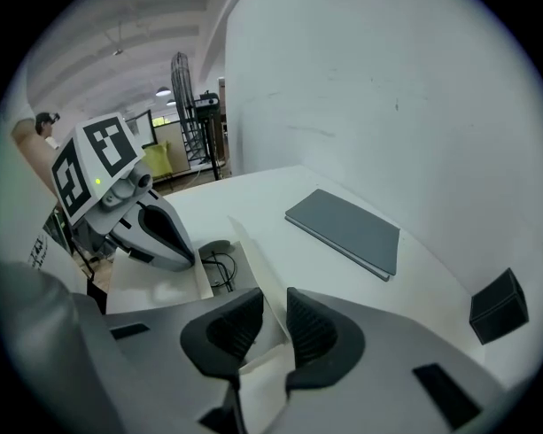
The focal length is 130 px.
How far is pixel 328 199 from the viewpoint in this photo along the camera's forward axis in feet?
1.032

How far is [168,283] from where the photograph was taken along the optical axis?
0.157 m

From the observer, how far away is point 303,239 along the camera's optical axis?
235 mm

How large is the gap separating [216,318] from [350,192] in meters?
0.445

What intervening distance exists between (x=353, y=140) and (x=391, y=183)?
6.31 inches

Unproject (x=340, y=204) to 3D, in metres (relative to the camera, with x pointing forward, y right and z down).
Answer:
(0.302, 0.167, -0.032)

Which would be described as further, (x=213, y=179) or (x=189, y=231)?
(x=213, y=179)

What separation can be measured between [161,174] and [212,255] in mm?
2446

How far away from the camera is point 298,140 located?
51.9 cm

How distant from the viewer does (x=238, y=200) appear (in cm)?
32.4

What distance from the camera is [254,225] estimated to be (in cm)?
26.0

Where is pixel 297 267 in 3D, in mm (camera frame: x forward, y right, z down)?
(193, 39, 77)

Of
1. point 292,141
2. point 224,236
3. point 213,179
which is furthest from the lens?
point 213,179

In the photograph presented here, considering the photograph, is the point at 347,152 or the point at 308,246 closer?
the point at 308,246

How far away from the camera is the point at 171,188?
203.0cm

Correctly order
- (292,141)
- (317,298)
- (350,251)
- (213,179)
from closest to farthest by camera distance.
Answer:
(317,298) < (350,251) < (292,141) < (213,179)

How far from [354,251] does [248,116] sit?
1.076 meters

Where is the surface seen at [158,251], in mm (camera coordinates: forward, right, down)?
(122, -127, 38)

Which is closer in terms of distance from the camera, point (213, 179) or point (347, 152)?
point (347, 152)

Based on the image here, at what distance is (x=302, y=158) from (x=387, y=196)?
1.173 ft

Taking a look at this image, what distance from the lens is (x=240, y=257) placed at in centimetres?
19.7

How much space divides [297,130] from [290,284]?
22.44 inches

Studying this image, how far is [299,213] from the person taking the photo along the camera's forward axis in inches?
10.71
